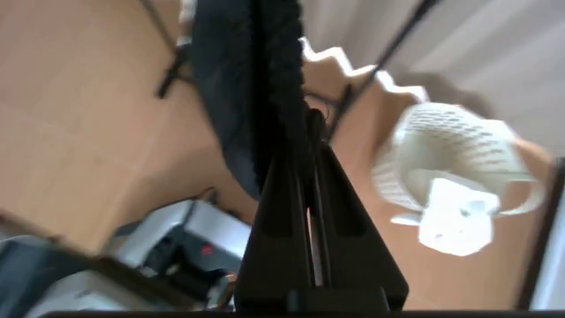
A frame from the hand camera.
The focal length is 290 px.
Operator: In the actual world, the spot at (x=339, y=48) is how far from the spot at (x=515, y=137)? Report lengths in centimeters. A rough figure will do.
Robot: It comes to 90 centimeters.
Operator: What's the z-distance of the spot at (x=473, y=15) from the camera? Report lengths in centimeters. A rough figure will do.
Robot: It's 80 centimeters away.
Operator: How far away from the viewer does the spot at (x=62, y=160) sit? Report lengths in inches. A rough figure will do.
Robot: 48 inches from the camera.
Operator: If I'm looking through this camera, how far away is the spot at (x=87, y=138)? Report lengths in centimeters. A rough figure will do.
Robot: It's roughly 124 centimeters from the lens.
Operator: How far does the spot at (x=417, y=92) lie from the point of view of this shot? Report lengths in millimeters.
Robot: I'd estimate 1313 millimeters.
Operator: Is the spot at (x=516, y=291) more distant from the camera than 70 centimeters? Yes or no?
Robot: yes
